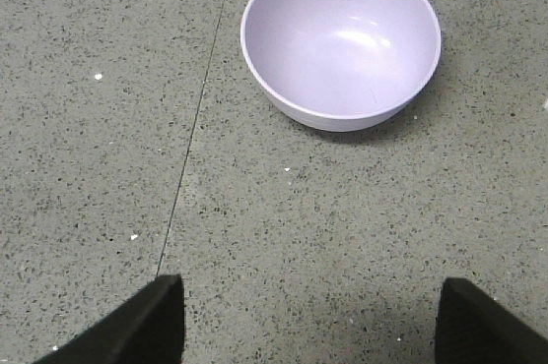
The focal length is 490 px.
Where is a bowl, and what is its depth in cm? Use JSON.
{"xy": [340, 43], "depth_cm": 37.8}
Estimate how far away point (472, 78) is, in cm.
38.6
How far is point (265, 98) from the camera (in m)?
0.370
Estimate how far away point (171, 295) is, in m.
0.105
